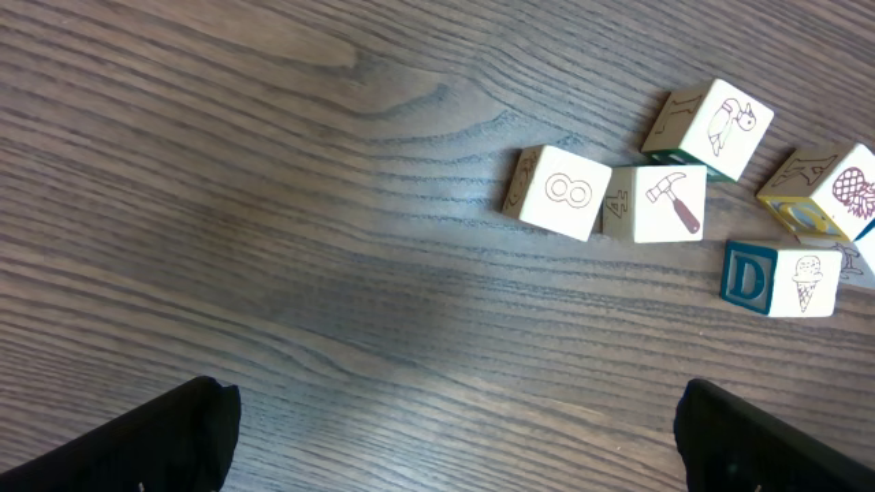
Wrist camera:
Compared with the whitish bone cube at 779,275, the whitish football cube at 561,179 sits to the left in the photo.
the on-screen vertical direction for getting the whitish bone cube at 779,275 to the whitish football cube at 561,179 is up
